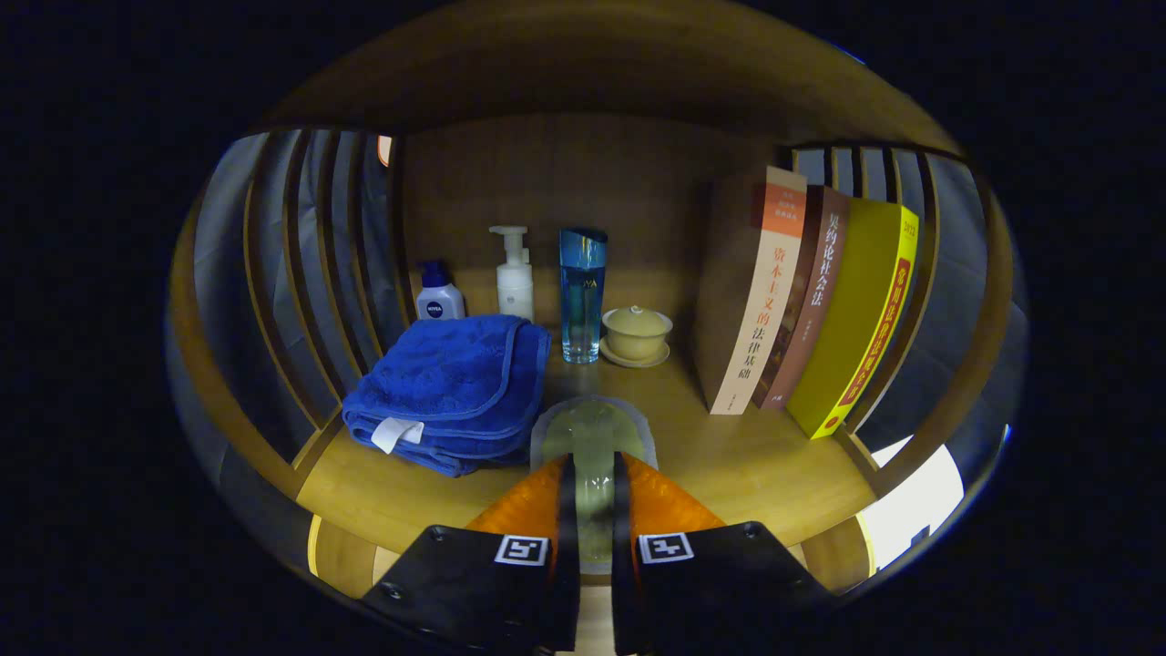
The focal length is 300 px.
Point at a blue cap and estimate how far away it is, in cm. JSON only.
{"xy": [580, 240], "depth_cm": 30.7}
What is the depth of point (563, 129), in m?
0.295
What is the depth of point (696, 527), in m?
0.070
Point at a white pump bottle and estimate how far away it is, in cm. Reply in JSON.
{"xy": [516, 281], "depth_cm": 35.8}
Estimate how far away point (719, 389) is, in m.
0.286
